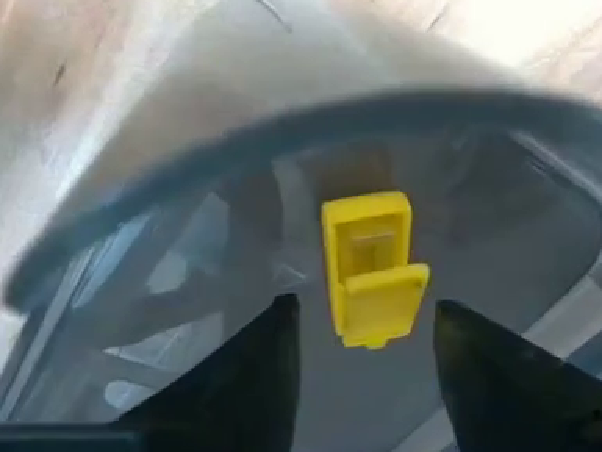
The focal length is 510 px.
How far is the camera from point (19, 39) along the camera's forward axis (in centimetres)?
9.7

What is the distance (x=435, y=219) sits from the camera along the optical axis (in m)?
0.132

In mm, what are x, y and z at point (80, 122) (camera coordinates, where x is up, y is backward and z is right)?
(22, -108, -46)

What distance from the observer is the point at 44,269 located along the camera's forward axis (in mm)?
126

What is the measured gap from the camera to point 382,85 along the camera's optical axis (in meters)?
0.109

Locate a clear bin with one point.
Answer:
(335, 110)

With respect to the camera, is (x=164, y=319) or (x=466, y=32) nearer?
(x=466, y=32)

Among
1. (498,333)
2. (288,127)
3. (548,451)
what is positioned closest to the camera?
(548,451)

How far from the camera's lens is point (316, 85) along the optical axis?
10.7 centimetres

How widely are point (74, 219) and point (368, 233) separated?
0.068m

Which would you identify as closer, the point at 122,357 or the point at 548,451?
the point at 548,451

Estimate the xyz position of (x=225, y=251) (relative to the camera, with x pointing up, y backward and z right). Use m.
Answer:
(-0.006, -0.130, -0.019)

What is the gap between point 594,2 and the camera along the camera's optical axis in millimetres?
109

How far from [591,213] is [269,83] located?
97mm

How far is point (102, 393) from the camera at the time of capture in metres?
0.154

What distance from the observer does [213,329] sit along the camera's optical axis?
145 millimetres

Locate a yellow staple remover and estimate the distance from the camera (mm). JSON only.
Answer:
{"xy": [365, 265], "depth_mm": 112}

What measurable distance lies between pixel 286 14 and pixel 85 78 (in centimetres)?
4.2
